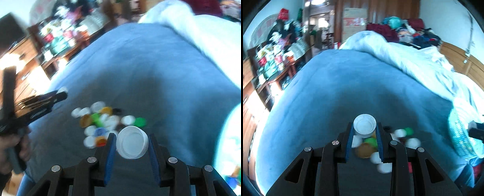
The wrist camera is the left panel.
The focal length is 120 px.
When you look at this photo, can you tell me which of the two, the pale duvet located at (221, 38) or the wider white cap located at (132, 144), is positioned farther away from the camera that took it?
The pale duvet is the farther one.
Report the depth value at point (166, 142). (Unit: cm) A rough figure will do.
About 25 cm.
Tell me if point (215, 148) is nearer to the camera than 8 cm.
no
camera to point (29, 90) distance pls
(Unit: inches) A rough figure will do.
Roughly 36 in.
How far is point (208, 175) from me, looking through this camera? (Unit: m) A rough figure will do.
0.05 m or so.
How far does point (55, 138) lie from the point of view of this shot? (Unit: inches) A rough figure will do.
Roughly 13 in from the viewpoint.
